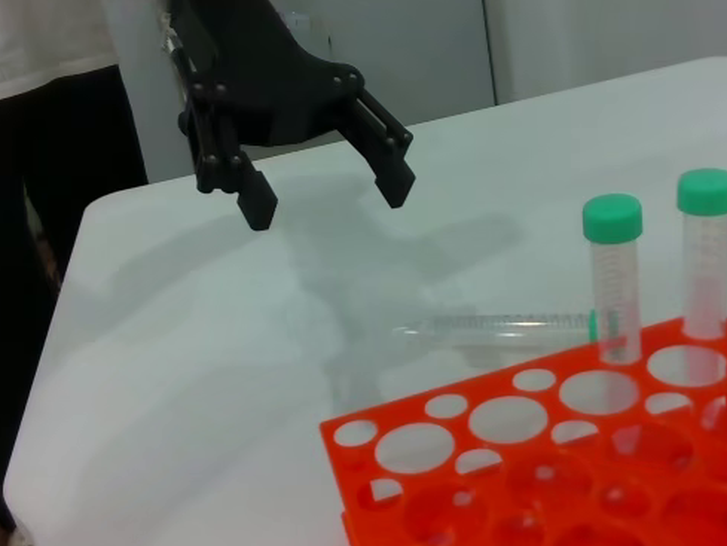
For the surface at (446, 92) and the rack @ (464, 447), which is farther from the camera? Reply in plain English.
In terms of distance to the camera, between the surface at (446, 92) and the rack @ (464, 447) the larger belongs to the surface at (446, 92).

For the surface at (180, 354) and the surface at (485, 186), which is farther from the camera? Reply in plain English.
In terms of distance to the camera, between the surface at (180, 354) and the surface at (485, 186) the larger belongs to the surface at (485, 186).

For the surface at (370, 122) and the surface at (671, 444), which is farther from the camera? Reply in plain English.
In terms of distance to the camera, between the surface at (370, 122) and the surface at (671, 444) the larger belongs to the surface at (370, 122).

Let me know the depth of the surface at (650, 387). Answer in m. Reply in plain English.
As far as I can tell, the surface at (650, 387) is 0.333 meters from the camera.

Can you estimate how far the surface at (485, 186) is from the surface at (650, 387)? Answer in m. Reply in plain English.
The estimated distance from the surface at (485, 186) to the surface at (650, 387) is 0.359 meters.

